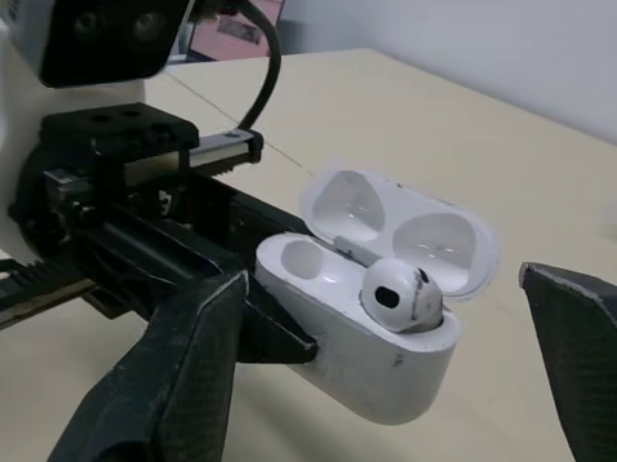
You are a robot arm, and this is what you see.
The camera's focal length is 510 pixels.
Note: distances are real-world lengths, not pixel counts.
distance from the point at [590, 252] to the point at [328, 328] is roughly 358 millimeters
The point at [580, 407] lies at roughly 77 millimeters from the camera.
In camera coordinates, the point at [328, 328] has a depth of 106 millimeters.
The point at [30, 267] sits 147 millimeters from the camera.
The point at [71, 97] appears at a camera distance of 160 millimeters.
